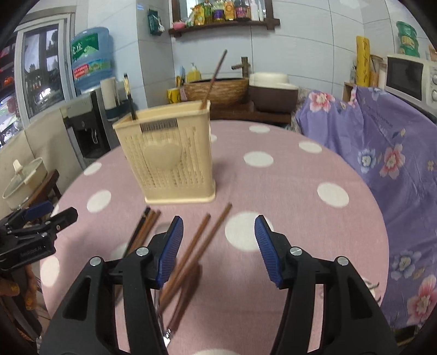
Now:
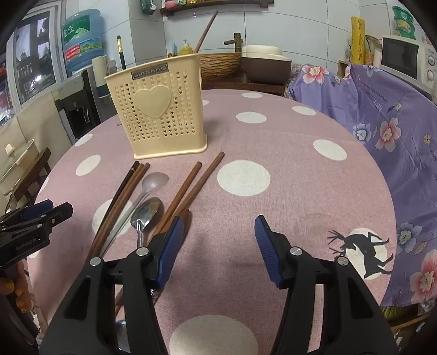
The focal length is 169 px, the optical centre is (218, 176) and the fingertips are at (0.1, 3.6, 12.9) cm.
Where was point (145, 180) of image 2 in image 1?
[157, 229]
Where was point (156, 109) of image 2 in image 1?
[166, 162]
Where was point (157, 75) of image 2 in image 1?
[166, 130]
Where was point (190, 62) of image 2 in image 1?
[199, 119]
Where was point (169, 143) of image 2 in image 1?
[179, 191]
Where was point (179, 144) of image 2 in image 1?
[189, 192]
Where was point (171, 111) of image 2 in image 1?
[180, 163]
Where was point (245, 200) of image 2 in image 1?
[250, 255]
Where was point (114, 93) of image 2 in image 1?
[123, 143]
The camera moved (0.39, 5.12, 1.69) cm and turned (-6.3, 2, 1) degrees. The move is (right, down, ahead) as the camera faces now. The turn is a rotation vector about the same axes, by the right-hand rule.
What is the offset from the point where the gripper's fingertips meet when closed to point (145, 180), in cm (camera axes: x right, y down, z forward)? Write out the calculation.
In image 1: (157, 229)
Lens distortion: too large to triangulate
Depth: about 22.9 cm
Right of the camera: about -10.7 cm
Down from the camera: about 0.6 cm
From the fingertips = (right, down, depth) - fingertips = (-10.7, 0.6, 22.9) - (0.1, 3.6, 12.9) = (-10.8, -3.0, 10.0) cm
Between the fingers? no
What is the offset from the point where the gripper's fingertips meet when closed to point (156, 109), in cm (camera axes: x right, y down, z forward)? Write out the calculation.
In image 1: (166, 162)
Lens distortion: too large to triangulate
Depth: about 21.5 cm
Right of the camera: about -9.0 cm
Down from the camera: about -9.5 cm
From the fingertips = (right, down, depth) - fingertips = (-9.0, -9.5, 21.5) - (0.1, 3.6, 12.9) = (-9.1, -13.1, 8.6) cm
Between the fingers? no
